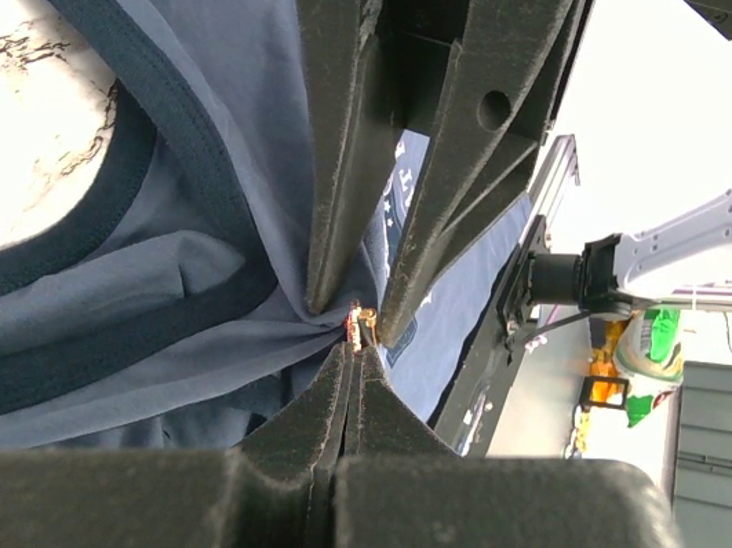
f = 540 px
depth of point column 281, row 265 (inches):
6.9
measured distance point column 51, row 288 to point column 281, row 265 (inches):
2.7
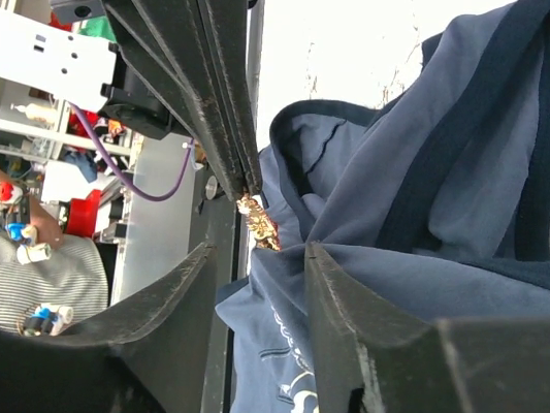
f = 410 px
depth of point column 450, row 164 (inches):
6.7
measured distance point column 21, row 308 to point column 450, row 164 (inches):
41.2
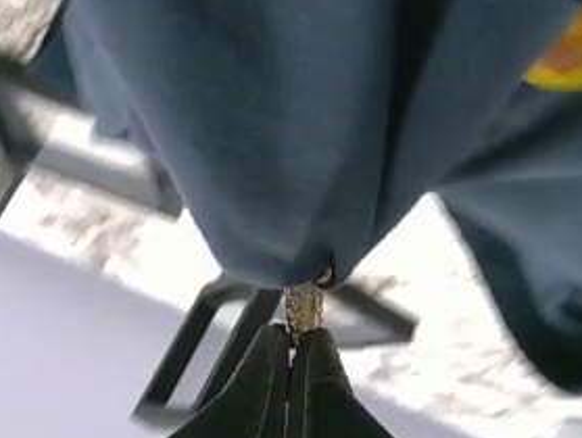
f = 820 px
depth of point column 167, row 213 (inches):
12.7
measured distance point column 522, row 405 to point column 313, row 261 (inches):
11.4
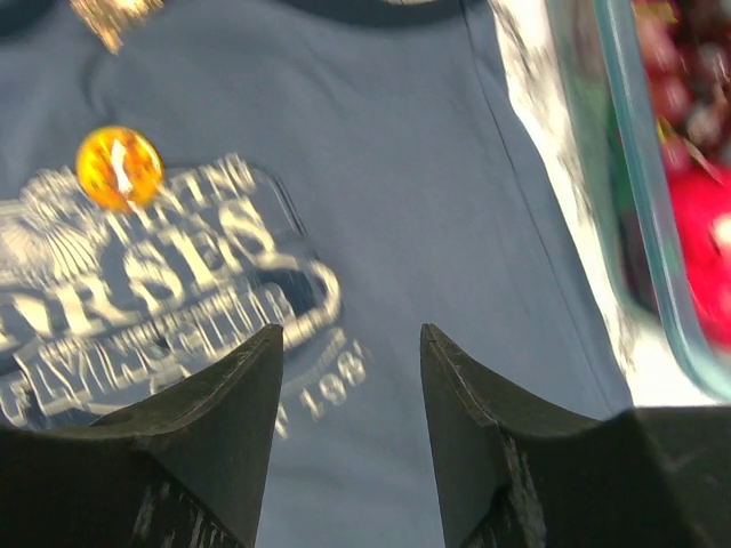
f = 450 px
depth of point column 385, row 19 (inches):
10.3
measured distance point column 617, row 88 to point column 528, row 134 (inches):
3.0
